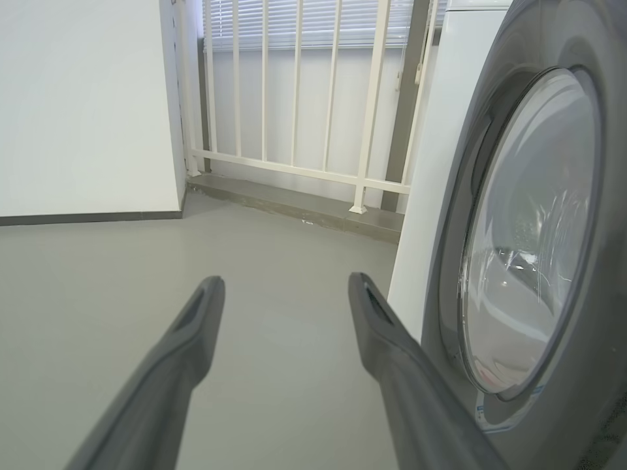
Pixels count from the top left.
Q: How far into the scene is the white railing seen at column 296, row 97, counting from the camera? Answer "not visible" if you can't see it.
A: 54.3 in
Q: Estimate how far from the lens the white wall seen at column 21, row 105 is. Answer "not visible" if you can't see it.
A: 46.9 in
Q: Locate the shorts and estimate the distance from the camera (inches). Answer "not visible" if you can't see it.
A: not visible
Q: I need to know which of the spot at column 168, row 209 and the spot at column 51, row 431 is farther from the camera.
A: the spot at column 168, row 209
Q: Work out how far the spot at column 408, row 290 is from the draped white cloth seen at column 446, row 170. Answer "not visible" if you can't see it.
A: not visible
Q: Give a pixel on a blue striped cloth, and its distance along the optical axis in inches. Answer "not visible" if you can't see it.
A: not visible
Q: Please compute the straight-line distance between the spot at column 88, row 404 and the spot at column 21, row 133.
A: 49.3 in
